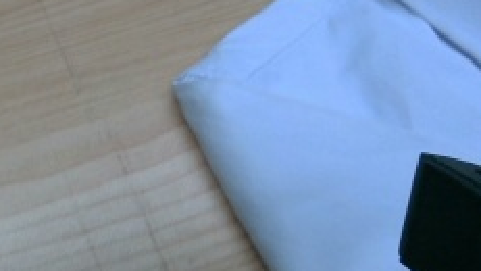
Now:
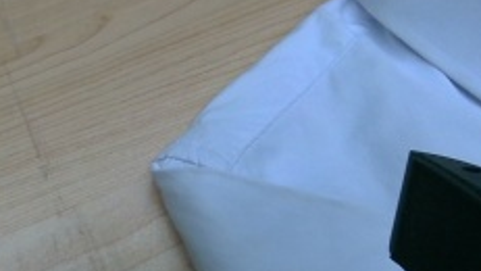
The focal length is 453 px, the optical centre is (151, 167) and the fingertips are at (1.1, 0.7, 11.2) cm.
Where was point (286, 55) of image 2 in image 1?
[291, 2]
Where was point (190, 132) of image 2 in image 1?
[207, 57]
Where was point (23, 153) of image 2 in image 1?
[58, 73]
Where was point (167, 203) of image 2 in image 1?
[186, 111]
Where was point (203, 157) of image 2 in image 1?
[217, 76]
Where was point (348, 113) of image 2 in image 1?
[344, 49]
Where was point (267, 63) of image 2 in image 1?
[274, 8]
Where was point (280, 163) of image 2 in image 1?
[285, 83]
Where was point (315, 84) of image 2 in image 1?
[316, 26]
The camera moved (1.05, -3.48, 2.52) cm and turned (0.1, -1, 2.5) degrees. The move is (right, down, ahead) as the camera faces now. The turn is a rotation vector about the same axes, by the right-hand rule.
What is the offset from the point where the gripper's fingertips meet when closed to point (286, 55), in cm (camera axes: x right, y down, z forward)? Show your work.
Same point in image 1: (291, 2)
Lens distortion: small
With the camera's turn undone = (291, 2) rotated by (-0.1, 1, -2.5) degrees = (292, -4)
Parallax in y = -4 - 55 = -59 px
Pixels from centre = -4 - 167 = -171 px
Depth = (focal length × move down - pixels from centre × move ahead) / parallax = (453 × (-3.48) - (-171) × 2.52) / (-59) = (-1576.44 - (-430.92)) / (-59) = -1145.52 / (-59) = 19.4 cm
Right of the camera = (x - centre x) × depth / focal length = (286 - 151) × 19.4 / 453 = 5.8 cm
Down from the camera = (y - centre y) × depth / focal length = (55 - 167) × 19.4 / 453 = -4.8 cm
From the fingertips = (right, down, depth) - fingertips = (5.8, -4.8, 19.4) - (1.1, 0.7, 11.2) = (4.7, -5.5, 8.2) cm
Between the fingers? no
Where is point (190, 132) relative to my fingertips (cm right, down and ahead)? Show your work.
Same point in image 1: (207, 57)
Lens distortion: small
With the camera's turn undone = (207, 57) rotated by (-0.1, 1, -2.5) degrees = (210, 55)
Parallax in y = 55 - 132 = -77 px
Pixels from centre = 55 - 167 = -112 px
Depth = (focal length × move down - pixels from centre × move ahead) / parallax = (453 × (-3.48) - (-112) × 2.52) / (-77) = (-1576.44 - (-282.24)) / (-77) = -1294.2 / (-77) = 16.8 cm
Right of the camera = (x - centre x) × depth / focal length = (190 - 151) × 16.8 / 453 = 1.4 cm
Down from the camera = (y - centre y) × depth / focal length = (132 - 167) × 16.8 / 453 = -1.3 cm
From the fingertips = (right, down, depth) - fingertips = (1.4, -1.3, 16.8) - (1.1, 0.7, 11.2) = (0.3, -2.0, 5.6) cm
Between the fingers? no
